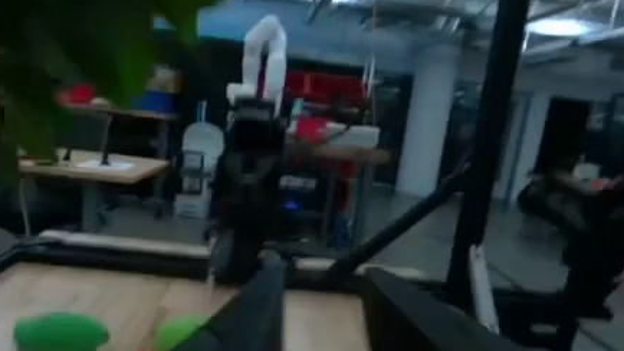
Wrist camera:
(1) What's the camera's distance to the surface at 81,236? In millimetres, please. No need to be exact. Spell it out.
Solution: Eight hundred forty-three millimetres.
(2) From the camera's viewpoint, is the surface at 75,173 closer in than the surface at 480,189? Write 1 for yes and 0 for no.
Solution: 0
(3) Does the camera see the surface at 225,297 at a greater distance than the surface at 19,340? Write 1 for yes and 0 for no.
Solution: 1
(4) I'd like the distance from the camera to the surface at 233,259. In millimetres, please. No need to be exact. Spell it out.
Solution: Seven hundred fifty-eight millimetres.
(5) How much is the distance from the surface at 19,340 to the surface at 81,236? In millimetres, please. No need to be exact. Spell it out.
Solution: Four hundred thirty-nine millimetres.
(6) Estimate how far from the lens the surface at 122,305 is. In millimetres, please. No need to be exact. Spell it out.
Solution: Six hundred eighteen millimetres.
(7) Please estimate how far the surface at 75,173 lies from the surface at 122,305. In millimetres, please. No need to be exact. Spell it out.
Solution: One thousand seven hundred seventy-seven millimetres.
